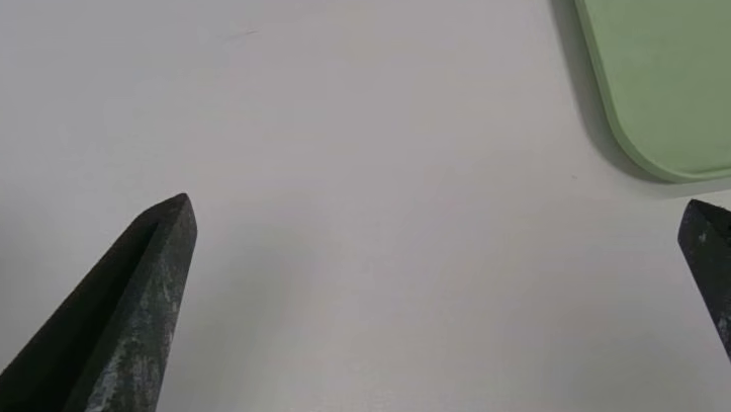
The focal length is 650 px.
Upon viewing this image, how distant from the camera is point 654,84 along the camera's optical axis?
0.29 meters

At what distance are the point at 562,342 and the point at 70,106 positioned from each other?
213mm

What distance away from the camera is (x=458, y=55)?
284mm

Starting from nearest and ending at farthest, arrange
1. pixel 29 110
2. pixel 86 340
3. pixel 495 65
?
pixel 86 340 → pixel 29 110 → pixel 495 65

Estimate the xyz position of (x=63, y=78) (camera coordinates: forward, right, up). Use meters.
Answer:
(0.262, -0.118, 0.049)

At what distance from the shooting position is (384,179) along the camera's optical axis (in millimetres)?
264

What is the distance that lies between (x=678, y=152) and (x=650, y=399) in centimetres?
10.7

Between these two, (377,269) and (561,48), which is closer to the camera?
(377,269)

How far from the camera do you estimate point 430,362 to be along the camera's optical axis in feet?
0.80

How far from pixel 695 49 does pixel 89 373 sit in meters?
0.30

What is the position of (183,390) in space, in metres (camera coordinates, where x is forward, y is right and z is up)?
(0.232, -0.065, -0.066)

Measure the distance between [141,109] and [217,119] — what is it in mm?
30

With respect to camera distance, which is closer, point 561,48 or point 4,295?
point 4,295

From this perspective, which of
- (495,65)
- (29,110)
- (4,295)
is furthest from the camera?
(495,65)

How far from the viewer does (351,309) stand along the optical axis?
0.25 metres

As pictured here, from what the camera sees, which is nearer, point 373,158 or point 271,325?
point 271,325

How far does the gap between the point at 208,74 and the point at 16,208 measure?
3.47 inches

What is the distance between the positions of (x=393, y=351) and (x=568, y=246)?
85mm

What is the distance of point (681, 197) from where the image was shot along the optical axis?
0.910 feet

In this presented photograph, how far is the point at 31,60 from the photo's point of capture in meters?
0.26

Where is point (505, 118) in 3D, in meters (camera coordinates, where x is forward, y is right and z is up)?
(0.278, 0.060, 0.037)

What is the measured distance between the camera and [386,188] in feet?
0.86

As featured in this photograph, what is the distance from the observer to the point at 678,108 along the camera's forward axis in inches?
11.29
